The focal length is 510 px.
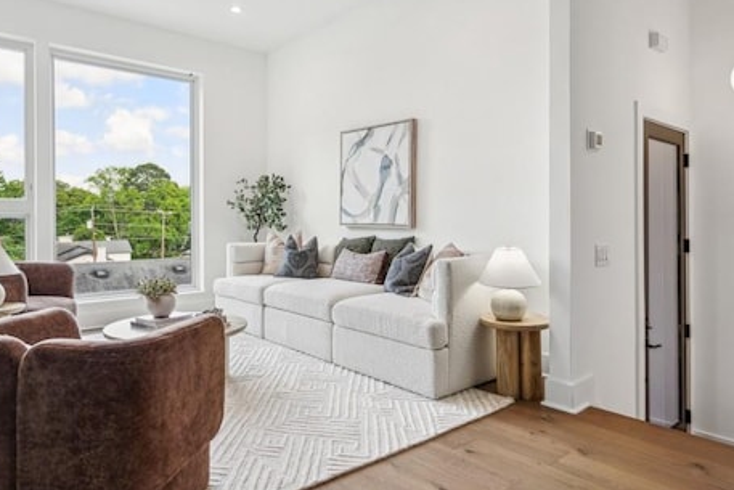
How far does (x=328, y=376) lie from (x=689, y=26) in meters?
3.96

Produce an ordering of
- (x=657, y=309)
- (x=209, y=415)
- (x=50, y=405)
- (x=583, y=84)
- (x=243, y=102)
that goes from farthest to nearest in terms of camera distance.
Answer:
(x=243, y=102) > (x=657, y=309) > (x=583, y=84) > (x=209, y=415) > (x=50, y=405)

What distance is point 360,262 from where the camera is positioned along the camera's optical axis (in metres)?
4.49

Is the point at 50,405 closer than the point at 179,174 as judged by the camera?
Yes

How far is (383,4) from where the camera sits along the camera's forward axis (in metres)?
4.72

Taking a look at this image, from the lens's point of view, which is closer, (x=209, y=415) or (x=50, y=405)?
(x=50, y=405)

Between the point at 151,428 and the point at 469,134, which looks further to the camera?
the point at 469,134

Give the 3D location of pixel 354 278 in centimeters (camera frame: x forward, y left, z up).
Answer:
(446, 12, -29)

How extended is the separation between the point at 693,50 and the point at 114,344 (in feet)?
15.4

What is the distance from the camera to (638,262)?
3.63m

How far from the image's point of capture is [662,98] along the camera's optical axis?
3.83 metres

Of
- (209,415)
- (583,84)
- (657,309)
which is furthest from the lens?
(657,309)

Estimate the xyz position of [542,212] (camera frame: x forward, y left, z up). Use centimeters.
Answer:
(366, -123, 23)

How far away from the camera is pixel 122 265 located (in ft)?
17.4

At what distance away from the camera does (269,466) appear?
2.33 metres

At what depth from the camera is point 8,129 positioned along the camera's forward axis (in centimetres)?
447

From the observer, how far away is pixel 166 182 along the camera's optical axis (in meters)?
5.59

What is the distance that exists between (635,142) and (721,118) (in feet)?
3.65

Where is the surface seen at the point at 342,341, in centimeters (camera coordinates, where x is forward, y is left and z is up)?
(374, 18, -70)

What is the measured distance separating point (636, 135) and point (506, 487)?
8.29 feet

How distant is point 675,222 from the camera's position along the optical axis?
4187 millimetres

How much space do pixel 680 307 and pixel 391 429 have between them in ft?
9.31

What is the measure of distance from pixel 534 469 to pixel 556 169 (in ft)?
5.37
